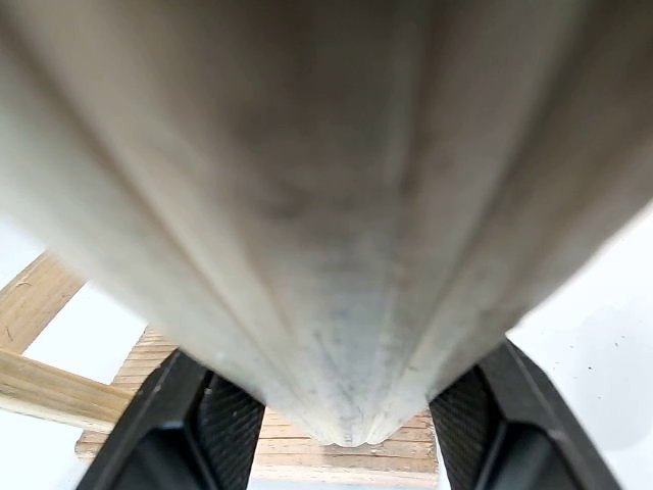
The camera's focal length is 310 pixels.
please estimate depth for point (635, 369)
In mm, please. about 209 millimeters
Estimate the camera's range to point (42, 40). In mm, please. about 30 millimeters
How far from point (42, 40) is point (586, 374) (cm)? about 28.8 centimeters
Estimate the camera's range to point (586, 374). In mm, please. about 212 millimeters
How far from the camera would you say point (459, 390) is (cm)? about 6.7 centimeters
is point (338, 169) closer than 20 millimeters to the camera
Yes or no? no
